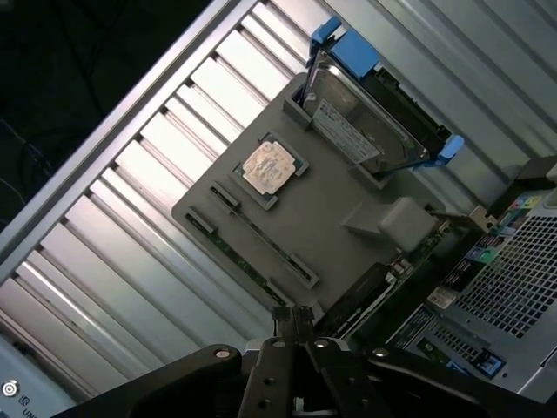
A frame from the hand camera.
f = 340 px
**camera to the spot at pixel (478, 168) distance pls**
About 0.374 m.

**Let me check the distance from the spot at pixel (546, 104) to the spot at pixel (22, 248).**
About 0.594 m.

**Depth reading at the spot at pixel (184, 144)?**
About 0.367 m.

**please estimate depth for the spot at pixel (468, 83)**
About 0.372 m.

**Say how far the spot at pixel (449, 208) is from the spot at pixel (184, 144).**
About 0.297 m.

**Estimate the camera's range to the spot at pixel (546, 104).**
About 0.374 m.

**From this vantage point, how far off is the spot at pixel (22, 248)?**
About 0.367 m.

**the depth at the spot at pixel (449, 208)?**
About 0.375 m.

